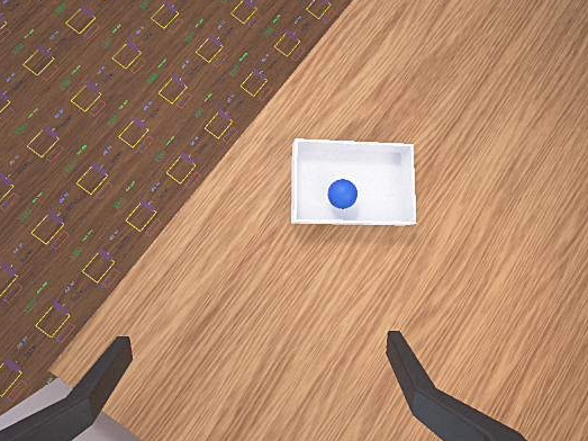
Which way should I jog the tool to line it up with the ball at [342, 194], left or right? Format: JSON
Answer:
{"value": "right"}
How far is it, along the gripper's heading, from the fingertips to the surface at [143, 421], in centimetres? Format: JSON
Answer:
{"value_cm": 22.6}
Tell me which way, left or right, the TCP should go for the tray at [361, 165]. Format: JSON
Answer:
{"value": "right"}
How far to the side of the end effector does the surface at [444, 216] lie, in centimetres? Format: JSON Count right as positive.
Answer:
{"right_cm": 25.8}
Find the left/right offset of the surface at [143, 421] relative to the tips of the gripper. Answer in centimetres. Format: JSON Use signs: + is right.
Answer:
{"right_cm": -17.3}
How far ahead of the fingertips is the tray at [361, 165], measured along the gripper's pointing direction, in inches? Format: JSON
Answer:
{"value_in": 14.7}
